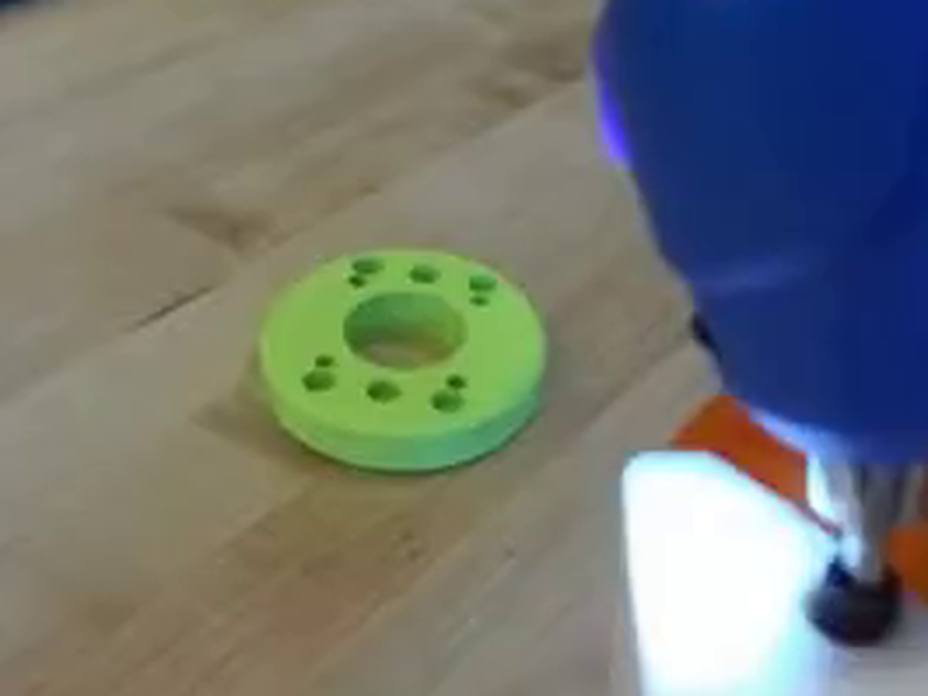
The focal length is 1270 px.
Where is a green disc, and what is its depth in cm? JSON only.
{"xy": [407, 351], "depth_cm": 41.3}
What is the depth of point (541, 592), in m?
0.347
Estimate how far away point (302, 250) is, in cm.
45.8
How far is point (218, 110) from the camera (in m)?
0.525
